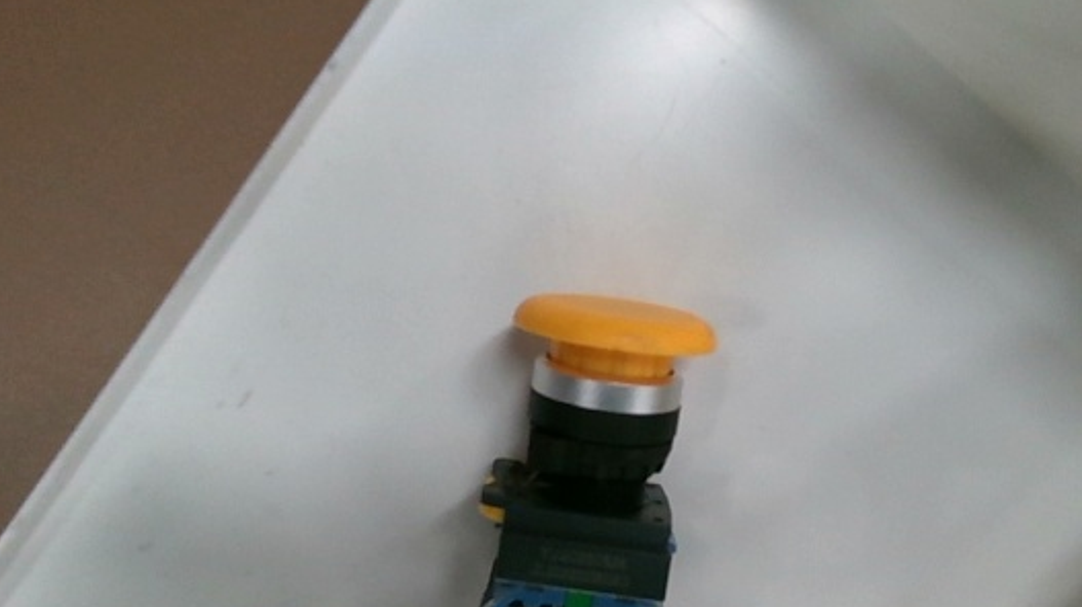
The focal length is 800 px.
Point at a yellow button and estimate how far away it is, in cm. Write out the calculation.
Pixel: (606, 339)
Edge pixels: (523, 329), (713, 348)
Apparent size = √((713 − 523)² + (348 − 329)²) = 191 px
Real size ≈ 3.7 cm
Distance from the camera = focal length × real size / apparent size = 800 × 3.7 / 191 = 15.5 cm
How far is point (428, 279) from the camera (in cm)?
16.7
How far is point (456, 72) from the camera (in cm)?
15.8
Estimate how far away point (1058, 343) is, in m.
0.171
